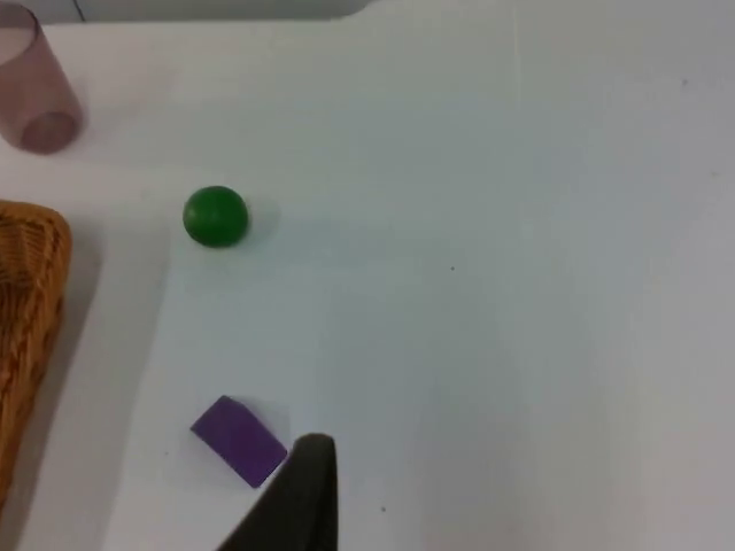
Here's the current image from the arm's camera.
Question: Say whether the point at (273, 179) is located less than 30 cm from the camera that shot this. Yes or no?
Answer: no

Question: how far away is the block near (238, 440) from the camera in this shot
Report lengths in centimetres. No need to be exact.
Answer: Roughly 42 cm.

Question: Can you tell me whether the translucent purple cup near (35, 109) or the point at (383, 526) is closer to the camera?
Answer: The point at (383, 526) is closer to the camera.

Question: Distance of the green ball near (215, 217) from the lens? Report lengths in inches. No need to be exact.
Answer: Approximately 19 in.

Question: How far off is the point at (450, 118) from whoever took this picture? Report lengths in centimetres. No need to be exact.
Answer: About 56 cm.

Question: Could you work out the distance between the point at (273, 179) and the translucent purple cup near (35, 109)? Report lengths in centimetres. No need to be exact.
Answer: Best guess: 19 cm.

